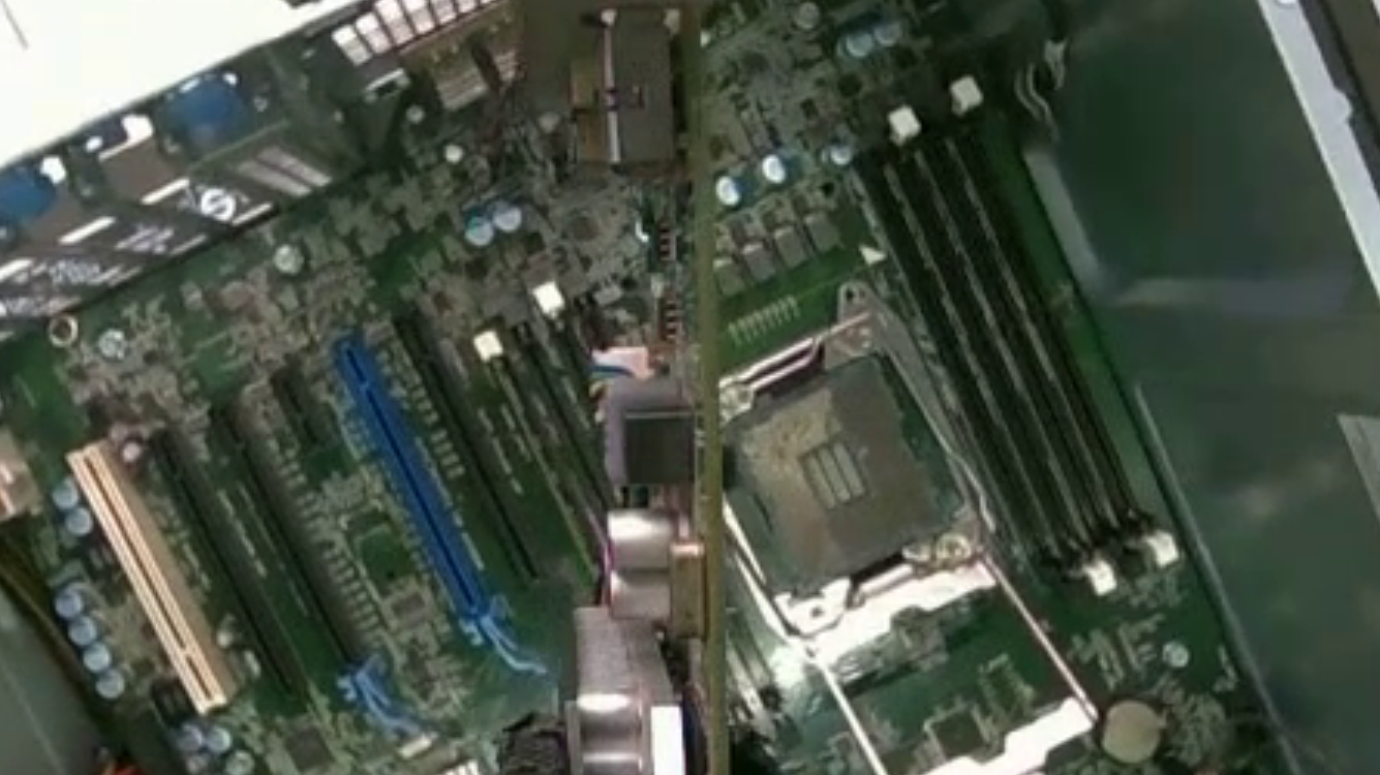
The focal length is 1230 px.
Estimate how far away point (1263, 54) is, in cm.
22.5
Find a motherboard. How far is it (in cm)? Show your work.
Pixel: (311, 454)
Endpoints: (86, 672), (1087, 322)
Size in pixels = sqrt((1087 - 86)^2 + (672 - 322)^2) = 1060 px
Physical size ≈ 32.0 cm
Depth = focal length * physical size / size in pixels = 1230 * 32.0 / 1060 = 37.1 cm
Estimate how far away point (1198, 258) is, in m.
0.294
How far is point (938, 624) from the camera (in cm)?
37.5
